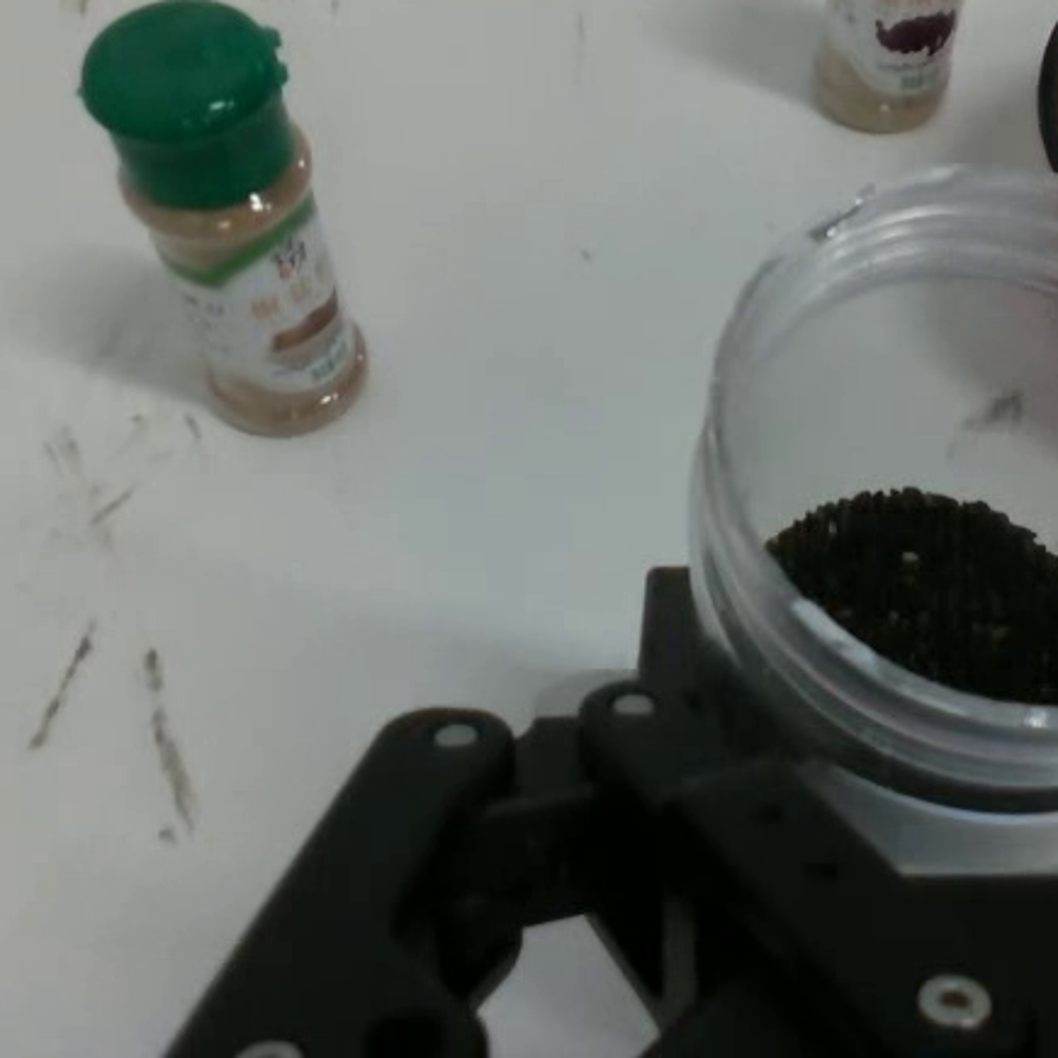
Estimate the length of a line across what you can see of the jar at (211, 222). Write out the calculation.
Physical span ≈ 3.3 cm
Edges: (152, 240), (311, 194)
Apparent span = √((311 − 152)² + (240 − 194)²) = 166 px
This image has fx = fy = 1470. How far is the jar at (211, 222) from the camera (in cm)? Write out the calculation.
Distance = focal length × physical span / apparent span = 1470 × 3.3 / 166 = 29.2 cm
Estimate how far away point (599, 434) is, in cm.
35.5
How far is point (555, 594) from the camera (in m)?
0.332
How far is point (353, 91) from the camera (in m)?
0.418
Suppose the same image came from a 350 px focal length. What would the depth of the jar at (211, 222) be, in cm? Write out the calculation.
Distance = focal length × physical span / apparent span = 350 × 3.3 / 166 = 7.0 cm
